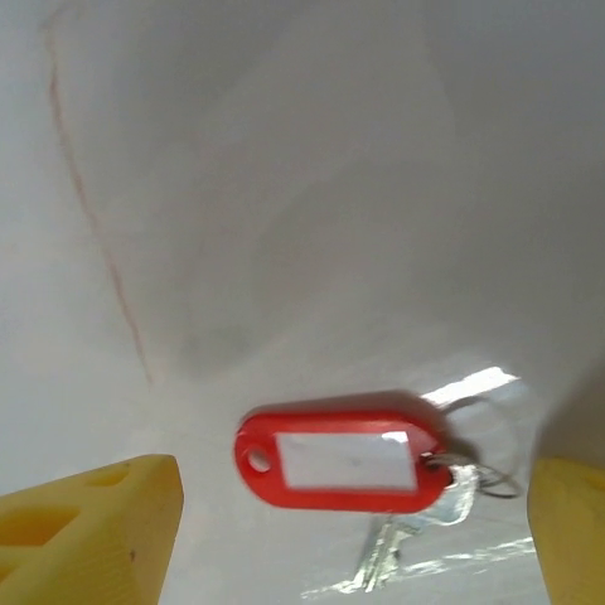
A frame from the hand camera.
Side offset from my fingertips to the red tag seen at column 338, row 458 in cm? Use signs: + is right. -0.4
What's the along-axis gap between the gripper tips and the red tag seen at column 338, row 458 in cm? 1.1
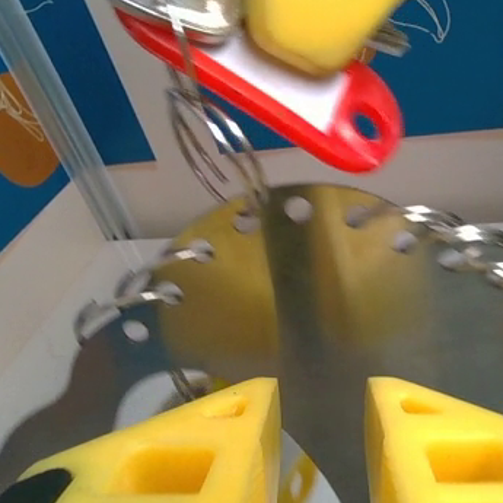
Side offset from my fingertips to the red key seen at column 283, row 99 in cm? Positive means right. -0.6
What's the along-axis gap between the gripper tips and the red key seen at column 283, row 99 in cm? 1.3
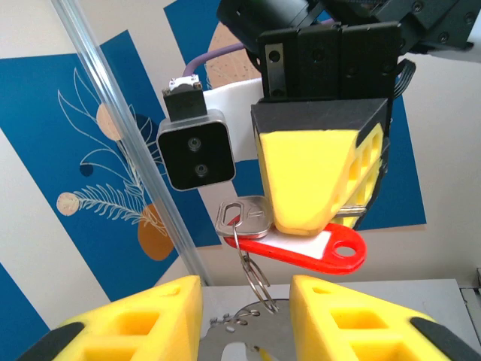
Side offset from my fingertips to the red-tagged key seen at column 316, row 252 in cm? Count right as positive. 2.2
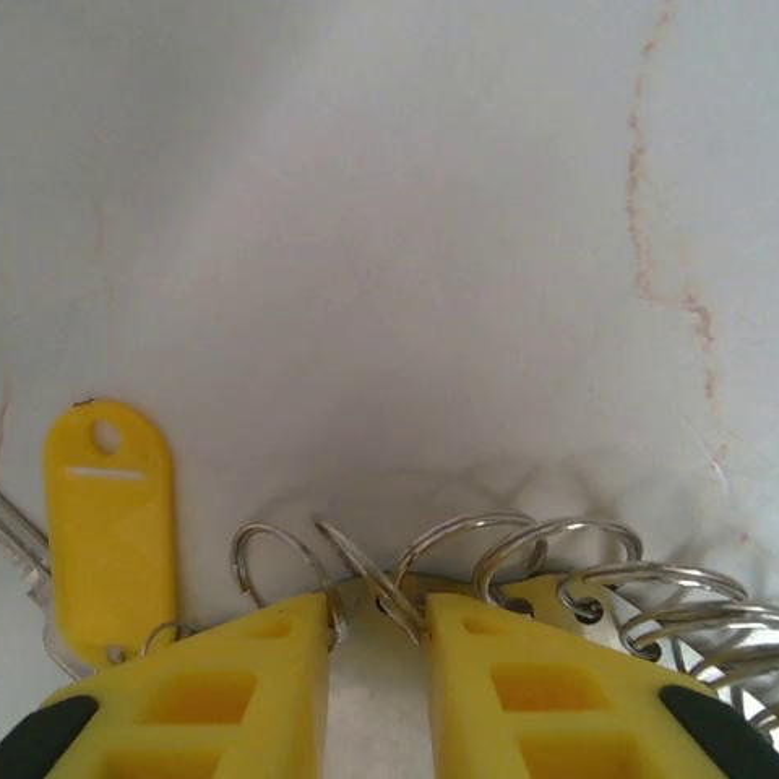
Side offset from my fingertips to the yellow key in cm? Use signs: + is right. -4.5
